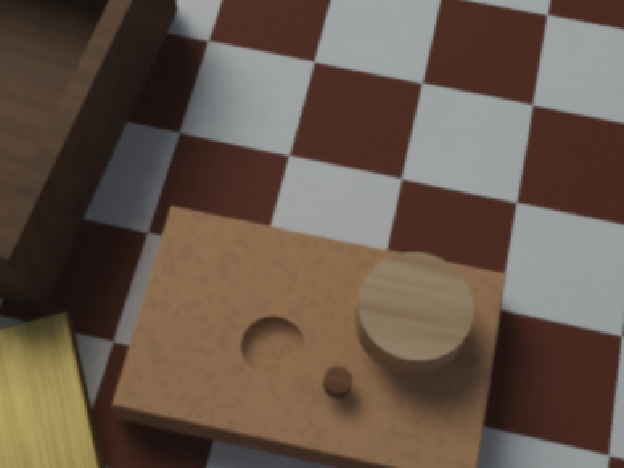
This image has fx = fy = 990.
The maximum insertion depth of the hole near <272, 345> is 4 millimetres.
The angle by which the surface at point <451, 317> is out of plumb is 90 degrees.
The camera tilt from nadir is 25 degrees.
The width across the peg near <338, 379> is 9 millimetres.
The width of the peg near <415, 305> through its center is 36 millimetres.
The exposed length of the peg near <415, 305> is 16 millimetres.
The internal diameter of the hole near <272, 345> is 20 millimetres.
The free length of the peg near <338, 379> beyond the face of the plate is 7 millimetres.
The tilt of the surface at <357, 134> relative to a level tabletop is 0 degrees.
